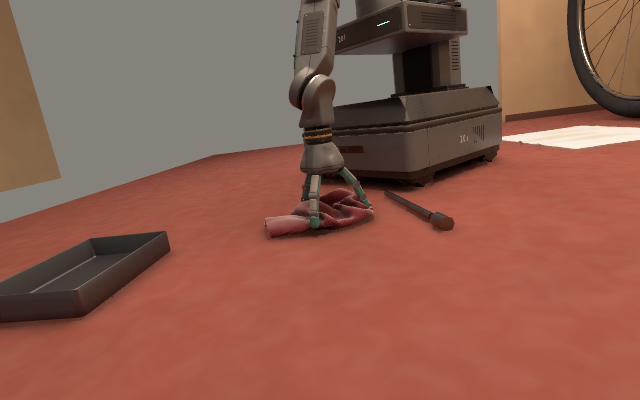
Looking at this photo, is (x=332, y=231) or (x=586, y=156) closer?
(x=332, y=231)

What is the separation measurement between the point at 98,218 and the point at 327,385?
1.155 meters

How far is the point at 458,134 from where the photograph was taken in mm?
1093

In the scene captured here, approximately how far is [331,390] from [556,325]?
0.779 feet

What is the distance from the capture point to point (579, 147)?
1.289 metres

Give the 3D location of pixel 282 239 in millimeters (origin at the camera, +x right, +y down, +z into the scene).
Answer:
(-77, 81, 749)

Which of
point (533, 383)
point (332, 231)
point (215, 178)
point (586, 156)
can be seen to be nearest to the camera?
point (533, 383)

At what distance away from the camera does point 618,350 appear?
326 mm

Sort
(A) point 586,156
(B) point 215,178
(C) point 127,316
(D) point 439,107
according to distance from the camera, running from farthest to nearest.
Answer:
1. (B) point 215,178
2. (A) point 586,156
3. (D) point 439,107
4. (C) point 127,316

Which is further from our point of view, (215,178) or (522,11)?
(522,11)

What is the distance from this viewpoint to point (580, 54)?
2220 millimetres

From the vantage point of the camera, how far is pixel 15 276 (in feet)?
2.011

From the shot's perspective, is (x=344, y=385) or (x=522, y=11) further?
(x=522, y=11)

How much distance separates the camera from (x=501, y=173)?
107.1 centimetres

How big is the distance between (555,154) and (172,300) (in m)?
1.272

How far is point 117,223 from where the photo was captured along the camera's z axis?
110.0 centimetres

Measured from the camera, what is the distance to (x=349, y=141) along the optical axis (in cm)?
112.3

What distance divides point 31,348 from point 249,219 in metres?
0.530

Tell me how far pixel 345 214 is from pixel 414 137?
32.3cm

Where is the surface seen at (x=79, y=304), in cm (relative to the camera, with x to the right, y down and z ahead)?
(-34.3, 14.9, 52.1)

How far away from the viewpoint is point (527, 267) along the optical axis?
1.630 feet

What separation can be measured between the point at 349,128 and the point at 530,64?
2142mm

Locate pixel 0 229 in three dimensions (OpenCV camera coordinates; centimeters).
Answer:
(-109.2, 10.1, 125.1)
